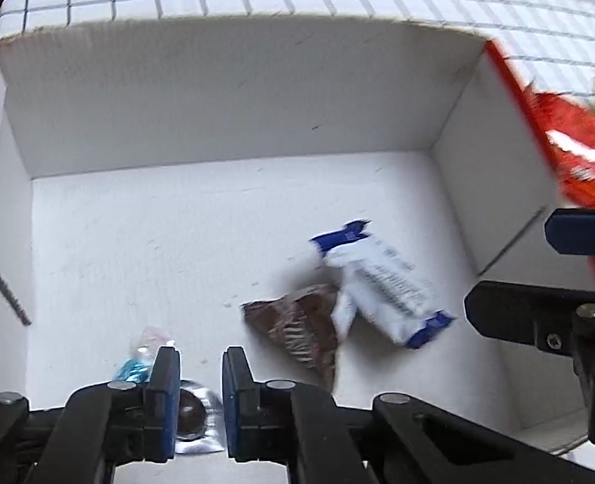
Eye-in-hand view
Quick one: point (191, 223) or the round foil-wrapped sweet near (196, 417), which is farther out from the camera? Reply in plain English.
Point (191, 223) is the farther one.
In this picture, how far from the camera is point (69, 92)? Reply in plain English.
Approximately 24.6 cm.
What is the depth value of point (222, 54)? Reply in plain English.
I'd estimate 25.6 cm.
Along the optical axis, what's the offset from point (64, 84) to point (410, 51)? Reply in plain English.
That's about 3.9 cm.
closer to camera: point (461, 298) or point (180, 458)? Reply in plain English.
It looks like point (180, 458) is nearer.
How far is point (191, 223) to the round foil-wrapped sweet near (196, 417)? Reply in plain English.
Close to 11.4 cm.
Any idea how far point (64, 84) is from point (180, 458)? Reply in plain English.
Best guess: 19.6 cm.
